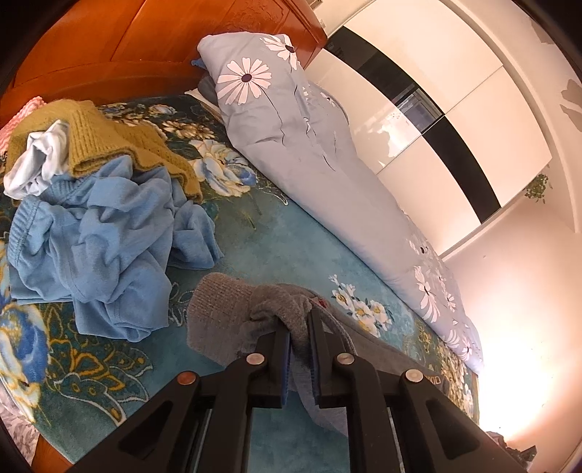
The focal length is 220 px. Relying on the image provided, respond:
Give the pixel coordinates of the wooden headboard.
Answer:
(109, 47)

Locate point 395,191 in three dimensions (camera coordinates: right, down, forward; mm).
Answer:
(866, -553, 1719)

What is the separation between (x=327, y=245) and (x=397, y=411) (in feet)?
1.729

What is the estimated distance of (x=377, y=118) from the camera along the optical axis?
1.419 meters

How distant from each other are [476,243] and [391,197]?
2.790 m

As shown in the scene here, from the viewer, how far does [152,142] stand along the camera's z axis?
30.9 centimetres

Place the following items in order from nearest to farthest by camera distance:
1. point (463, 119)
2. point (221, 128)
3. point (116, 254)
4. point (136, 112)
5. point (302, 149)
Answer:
point (116, 254), point (136, 112), point (221, 128), point (302, 149), point (463, 119)

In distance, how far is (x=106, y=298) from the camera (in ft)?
0.454

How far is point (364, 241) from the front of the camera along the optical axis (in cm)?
63.2

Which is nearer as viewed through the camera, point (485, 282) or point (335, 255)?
point (335, 255)

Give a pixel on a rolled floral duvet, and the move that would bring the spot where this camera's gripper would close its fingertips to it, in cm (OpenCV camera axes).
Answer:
(327, 167), offset (11.9, -35.1, 62.5)

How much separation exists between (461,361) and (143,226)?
1317mm

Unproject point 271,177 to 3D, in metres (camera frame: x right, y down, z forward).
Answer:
(-0.063, -0.206, 0.561)

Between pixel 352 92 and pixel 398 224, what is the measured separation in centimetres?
115.5

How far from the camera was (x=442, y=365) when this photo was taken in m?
0.641

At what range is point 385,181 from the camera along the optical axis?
169.8cm

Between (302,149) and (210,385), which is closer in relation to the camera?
(210,385)

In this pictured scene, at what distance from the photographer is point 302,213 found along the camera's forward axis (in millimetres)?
585

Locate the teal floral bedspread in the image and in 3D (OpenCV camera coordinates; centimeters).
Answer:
(276, 240), at (-3.7, -3.1, 45.6)

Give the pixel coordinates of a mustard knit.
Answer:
(109, 142)

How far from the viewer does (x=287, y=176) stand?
0.564 meters
